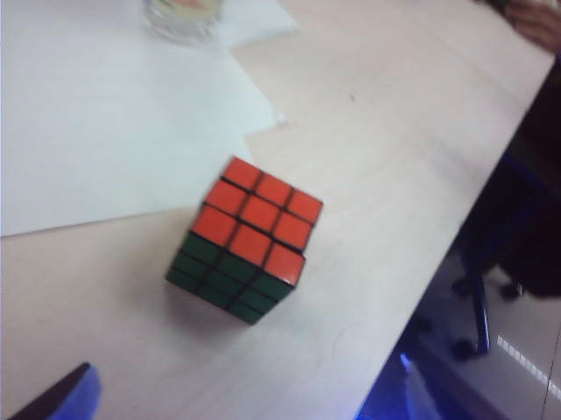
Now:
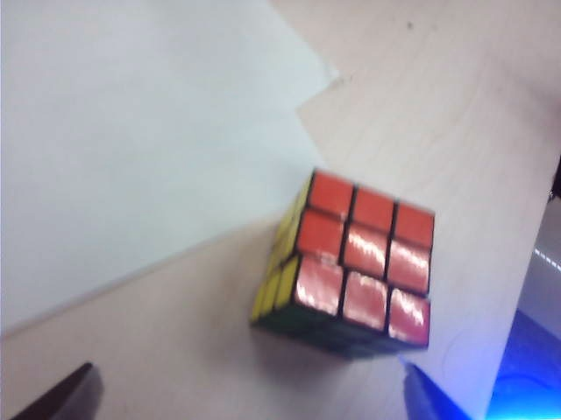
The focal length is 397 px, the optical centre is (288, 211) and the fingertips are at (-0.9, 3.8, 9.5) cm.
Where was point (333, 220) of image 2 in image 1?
[240, 190]
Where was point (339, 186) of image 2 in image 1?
[250, 170]
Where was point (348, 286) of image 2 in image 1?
[238, 232]
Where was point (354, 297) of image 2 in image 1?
[241, 239]
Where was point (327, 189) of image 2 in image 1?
[240, 170]
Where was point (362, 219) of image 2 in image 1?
[263, 193]
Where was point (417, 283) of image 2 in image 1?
[296, 242]
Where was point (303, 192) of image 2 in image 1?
[223, 170]
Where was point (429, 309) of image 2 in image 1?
[302, 262]
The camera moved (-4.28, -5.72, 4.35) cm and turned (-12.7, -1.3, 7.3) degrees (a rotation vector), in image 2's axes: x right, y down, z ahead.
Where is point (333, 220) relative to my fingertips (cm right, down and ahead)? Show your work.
In image 1: (240, 190)
Lens distortion: small
Corrected for the turn = (240, 190) rotated by (12.7, 1.3, -7.3) degrees = (239, 106)
Shift in y = 106 - 220 = -114 px
Pixels from centre = 106 - 211 = -105 px
Depth = (focal length * move down - pixels from centre * move ahead) / shift = (397 * (-5.72) - (-105) * 4.35) / (-114) = (-2270.84 - (-456.75)) / (-114) = -1814.09 / (-114) = 15.9 cm
Right of the camera = (x - centre x) * depth / focal length = (333 - 288) * 15.9 / 397 = 1.8 cm
Down from the camera = (y - centre y) * depth / focal length = (220 - 211) * 15.9 / 397 = 0.4 cm
From the fingertips = (right, down, depth) - fingertips = (1.8, 0.4, 15.9) - (-0.9, 3.8, 9.5) = (2.7, -3.4, 6.4) cm
Between the fingers? no
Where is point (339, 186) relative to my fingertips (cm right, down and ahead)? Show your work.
In image 1: (250, 170)
Lens distortion: small
Corrected for the turn = (250, 170) rotated by (12.7, 1.3, -7.3) degrees = (247, 83)
Shift in y = 83 - 186 = -103 px
Pixels from centre = 83 - 211 = -128 px
Depth = (focal length * move down - pixels from centre * move ahead) / shift = (397 * (-5.72) - (-128) * 4.35) / (-103) = (-2270.84 - (-556.8)) / (-103) = -1714.04 / (-103) = 16.6 cm
Right of the camera = (x - centre x) * depth / focal length = (339 - 288) * 16.6 / 397 = 2.1 cm
Down from the camera = (y - centre y) * depth / focal length = (186 - 211) * 16.6 / 397 = -1.0 cm
From the fingertips = (right, down, depth) - fingertips = (2.1, -1.0, 16.6) - (-0.9, 3.8, 9.5) = (3.0, -4.8, 7.1) cm
Between the fingers? no
